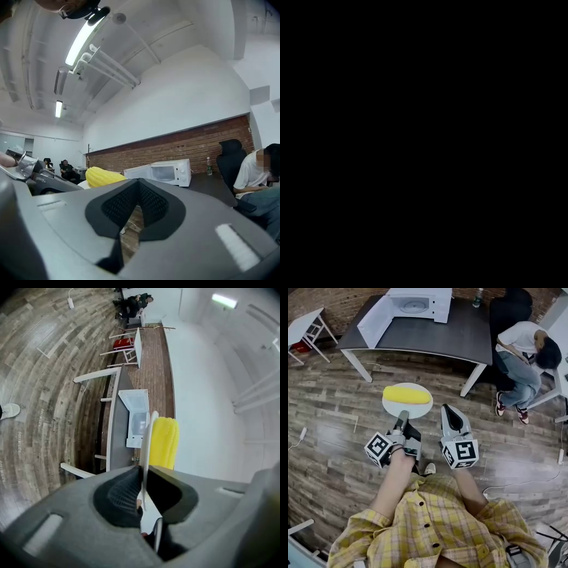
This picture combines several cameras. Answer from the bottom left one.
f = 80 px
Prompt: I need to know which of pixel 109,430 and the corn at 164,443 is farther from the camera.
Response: Pixel 109,430.

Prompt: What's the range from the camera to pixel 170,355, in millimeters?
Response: 1408 millimeters.

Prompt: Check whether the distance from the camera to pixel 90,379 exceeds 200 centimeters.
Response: No.

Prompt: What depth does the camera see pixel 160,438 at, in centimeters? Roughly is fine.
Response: 13 centimeters.

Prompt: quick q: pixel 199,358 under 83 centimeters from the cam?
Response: No.

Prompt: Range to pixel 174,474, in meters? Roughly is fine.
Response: 0.08 meters.

